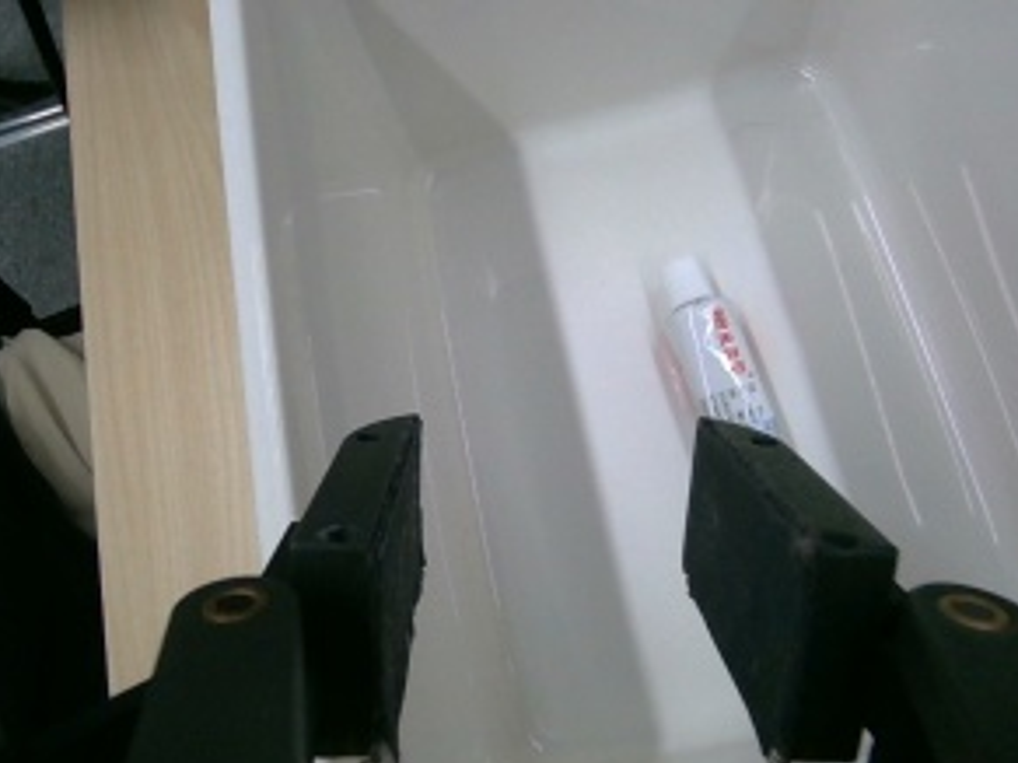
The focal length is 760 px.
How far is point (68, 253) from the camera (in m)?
1.125
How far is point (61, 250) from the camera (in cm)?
112.8
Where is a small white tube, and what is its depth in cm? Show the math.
Location: (708, 337)
Endpoints: (680, 364), (742, 339)
Apparent size = sqrt((742 - 680)^2 + (364 - 339)^2) = 67 px
True size: about 2.1 cm
Distance from the camera = focal length * true size / apparent size = 760 * 2.1 / 67 = 23.8 cm
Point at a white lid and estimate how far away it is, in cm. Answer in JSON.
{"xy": [687, 285], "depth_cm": 25.6}
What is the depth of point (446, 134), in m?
0.276
